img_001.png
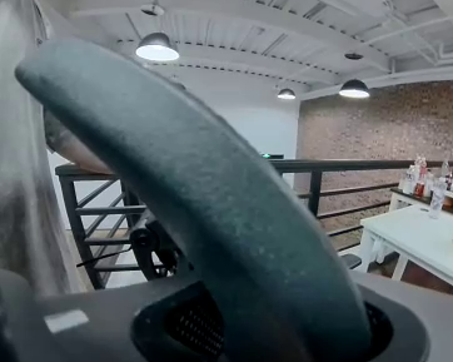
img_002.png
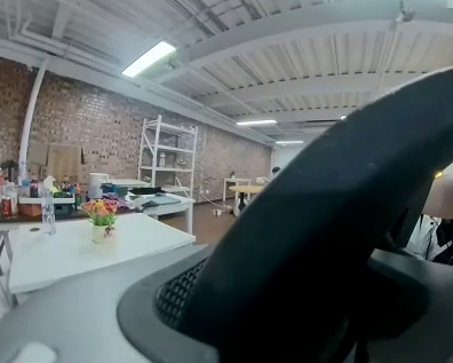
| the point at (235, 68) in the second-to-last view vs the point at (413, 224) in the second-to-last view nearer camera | The point at (413, 224) in the second-to-last view. |
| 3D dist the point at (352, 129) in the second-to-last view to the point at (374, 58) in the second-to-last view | 1.9m. |
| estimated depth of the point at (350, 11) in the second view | 0.9m. |
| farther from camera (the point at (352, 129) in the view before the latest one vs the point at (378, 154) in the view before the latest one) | The point at (352, 129) in the view before the latest one. |
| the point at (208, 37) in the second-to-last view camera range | 3.3m. |
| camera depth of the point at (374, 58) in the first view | 2.4m. |
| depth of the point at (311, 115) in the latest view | 4.1m. |
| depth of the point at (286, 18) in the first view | 2.1m. |
